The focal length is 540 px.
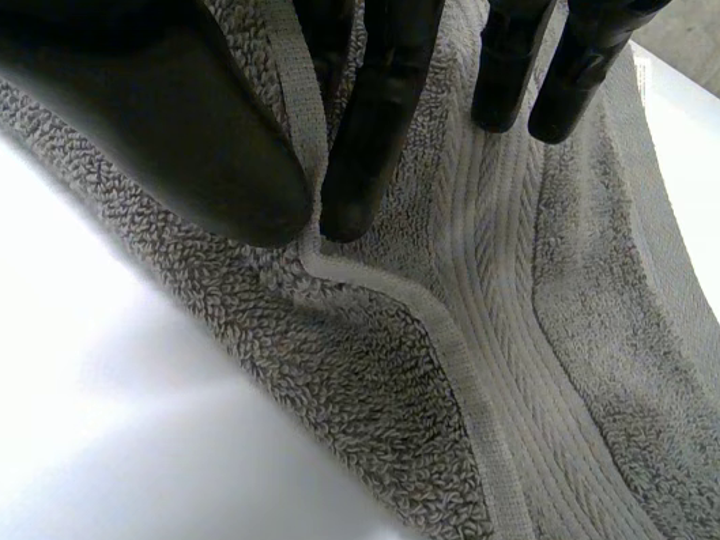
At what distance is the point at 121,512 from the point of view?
171 mm

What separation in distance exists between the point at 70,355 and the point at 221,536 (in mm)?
86

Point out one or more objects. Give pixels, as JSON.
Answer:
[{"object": "towel", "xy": [541, 369]}]

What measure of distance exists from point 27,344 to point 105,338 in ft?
0.09

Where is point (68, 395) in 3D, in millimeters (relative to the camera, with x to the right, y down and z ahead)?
(-105, 45, 186)

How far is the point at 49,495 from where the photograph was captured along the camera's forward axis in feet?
0.55

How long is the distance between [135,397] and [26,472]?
41mm

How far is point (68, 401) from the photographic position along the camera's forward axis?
0.18m

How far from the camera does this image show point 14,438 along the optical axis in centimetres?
17.5

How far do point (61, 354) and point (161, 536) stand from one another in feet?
0.25

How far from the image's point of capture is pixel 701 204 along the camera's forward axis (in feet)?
1.33

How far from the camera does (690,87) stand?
59.4 centimetres

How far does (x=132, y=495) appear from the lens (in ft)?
0.57

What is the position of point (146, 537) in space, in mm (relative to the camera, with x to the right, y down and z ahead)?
(-70, 88, 169)

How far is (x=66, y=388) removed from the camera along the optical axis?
0.19 m

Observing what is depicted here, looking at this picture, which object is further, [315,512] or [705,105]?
[705,105]
